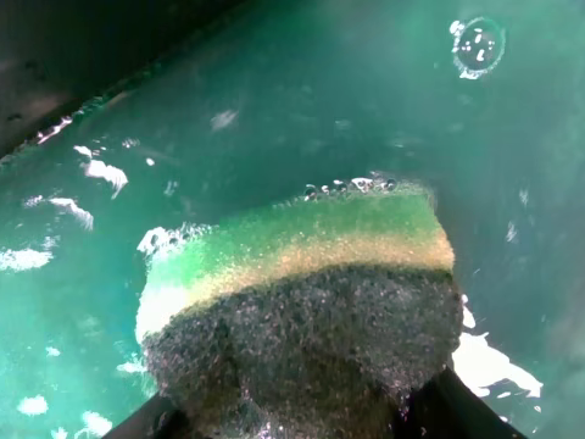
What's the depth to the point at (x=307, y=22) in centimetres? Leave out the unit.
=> 7.0
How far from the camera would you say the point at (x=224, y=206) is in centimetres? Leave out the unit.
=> 8.2
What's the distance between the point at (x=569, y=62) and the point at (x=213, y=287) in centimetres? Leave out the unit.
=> 8.1
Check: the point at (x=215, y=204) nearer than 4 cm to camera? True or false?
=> false
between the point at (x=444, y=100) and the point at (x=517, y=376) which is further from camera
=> point at (x=517, y=376)
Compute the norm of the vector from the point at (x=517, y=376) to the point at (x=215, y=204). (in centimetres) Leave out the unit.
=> 9.2
